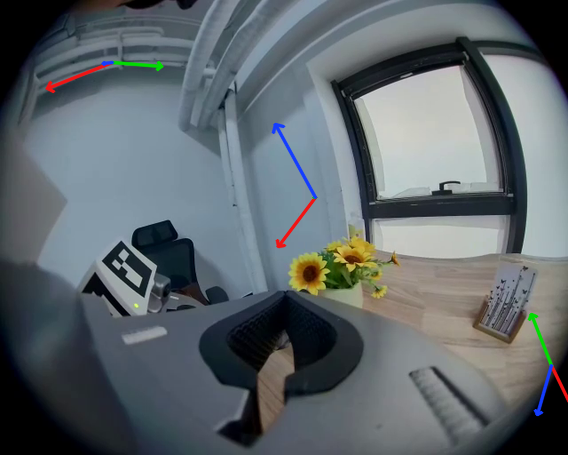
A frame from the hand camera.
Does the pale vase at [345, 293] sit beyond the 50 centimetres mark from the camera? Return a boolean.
false
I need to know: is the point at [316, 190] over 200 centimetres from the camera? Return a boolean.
false
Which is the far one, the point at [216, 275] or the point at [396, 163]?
the point at [216, 275]
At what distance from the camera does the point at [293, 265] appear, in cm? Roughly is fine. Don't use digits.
thirty centimetres
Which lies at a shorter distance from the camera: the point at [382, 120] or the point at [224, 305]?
the point at [224, 305]
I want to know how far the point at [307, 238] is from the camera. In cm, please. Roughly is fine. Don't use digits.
eighty-two centimetres
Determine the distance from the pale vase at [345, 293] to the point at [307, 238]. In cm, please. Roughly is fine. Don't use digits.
fifty-seven centimetres
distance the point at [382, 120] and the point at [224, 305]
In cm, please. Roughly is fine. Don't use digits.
one hundred five centimetres
